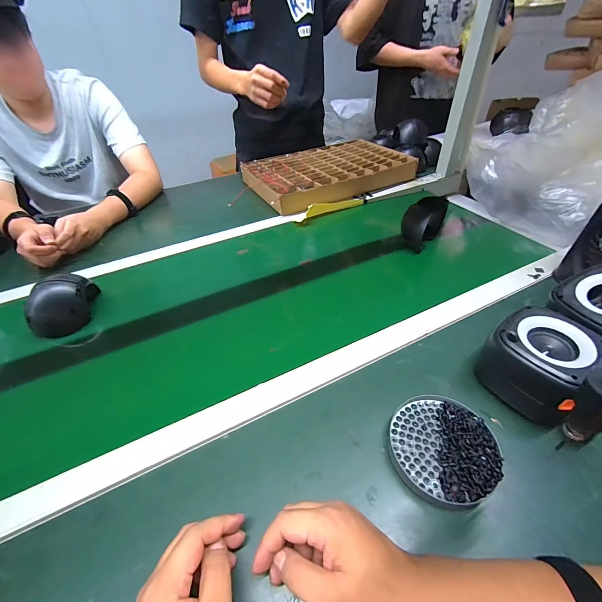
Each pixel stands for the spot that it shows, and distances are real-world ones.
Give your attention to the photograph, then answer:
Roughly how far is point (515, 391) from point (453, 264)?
69.2 centimetres

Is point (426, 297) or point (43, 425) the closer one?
point (43, 425)

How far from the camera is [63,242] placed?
632 millimetres

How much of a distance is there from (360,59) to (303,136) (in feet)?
1.17

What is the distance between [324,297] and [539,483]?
0.90 meters

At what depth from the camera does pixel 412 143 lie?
944mm

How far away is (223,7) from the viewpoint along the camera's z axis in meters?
0.77

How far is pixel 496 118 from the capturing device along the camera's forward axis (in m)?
1.09

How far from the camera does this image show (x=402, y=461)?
0.33 meters

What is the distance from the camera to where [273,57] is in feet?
2.88

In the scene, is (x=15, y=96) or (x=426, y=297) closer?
(x=15, y=96)

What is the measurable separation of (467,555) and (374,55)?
133.0 centimetres

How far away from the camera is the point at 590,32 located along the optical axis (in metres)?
1.05

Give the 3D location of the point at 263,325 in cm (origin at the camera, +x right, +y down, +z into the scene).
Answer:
(-14.0, 9.3, 114.4)

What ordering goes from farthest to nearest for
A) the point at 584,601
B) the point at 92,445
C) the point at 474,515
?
the point at 92,445
the point at 474,515
the point at 584,601

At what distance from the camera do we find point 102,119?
2.757ft

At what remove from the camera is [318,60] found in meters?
0.91

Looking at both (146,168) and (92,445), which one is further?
(146,168)

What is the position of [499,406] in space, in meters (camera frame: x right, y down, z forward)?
(0.249, 0.132, 0.378)

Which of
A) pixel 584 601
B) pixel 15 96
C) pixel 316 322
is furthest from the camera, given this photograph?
pixel 316 322

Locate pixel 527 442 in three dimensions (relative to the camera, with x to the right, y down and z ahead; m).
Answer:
(0.261, 0.163, 0.348)

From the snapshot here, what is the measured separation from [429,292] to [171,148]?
213.3cm

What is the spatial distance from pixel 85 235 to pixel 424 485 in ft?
2.58
